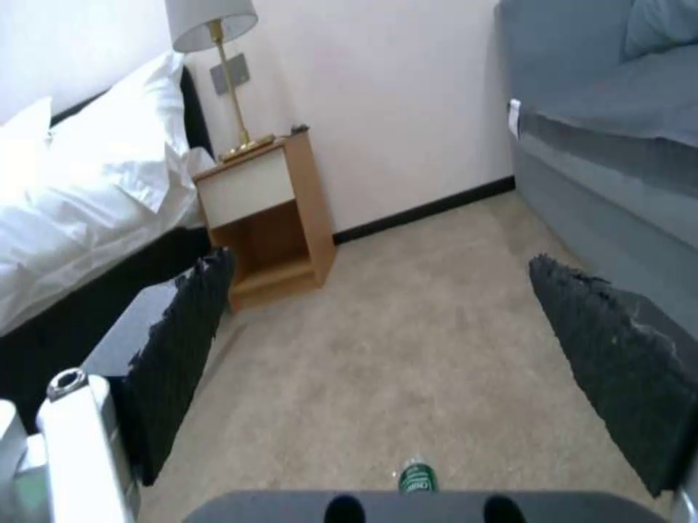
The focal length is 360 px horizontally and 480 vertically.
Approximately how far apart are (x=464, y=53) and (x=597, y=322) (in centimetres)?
155.1

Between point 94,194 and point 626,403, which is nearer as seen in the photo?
point 626,403

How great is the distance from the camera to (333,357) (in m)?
0.94

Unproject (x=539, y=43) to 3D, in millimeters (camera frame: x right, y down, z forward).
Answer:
(674, -584, 1250)

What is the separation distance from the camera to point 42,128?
1657 millimetres

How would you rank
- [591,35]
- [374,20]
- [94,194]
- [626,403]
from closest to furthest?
[626,403] < [94,194] < [591,35] < [374,20]

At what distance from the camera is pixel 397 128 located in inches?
61.04

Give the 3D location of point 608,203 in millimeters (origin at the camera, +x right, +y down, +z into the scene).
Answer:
(515, -89, 700)

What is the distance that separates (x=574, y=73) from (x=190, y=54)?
1592 mm

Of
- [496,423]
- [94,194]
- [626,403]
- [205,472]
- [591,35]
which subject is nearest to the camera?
[626,403]

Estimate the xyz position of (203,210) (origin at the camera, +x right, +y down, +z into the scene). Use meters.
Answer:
(-0.556, -0.150, 1.350)

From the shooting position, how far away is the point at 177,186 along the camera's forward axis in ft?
3.85

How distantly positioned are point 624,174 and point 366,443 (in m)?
0.58

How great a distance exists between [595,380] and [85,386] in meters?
0.12

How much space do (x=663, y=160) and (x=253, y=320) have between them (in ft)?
3.88

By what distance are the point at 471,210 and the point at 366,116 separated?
54.6 cm

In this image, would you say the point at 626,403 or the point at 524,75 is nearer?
the point at 626,403

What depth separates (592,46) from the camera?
1.20 metres

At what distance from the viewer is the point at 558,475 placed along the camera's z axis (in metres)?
0.50

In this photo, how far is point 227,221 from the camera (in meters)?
1.36

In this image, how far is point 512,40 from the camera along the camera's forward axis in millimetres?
1278

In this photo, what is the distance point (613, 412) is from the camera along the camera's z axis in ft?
0.28

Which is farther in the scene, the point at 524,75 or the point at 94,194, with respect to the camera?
the point at 524,75
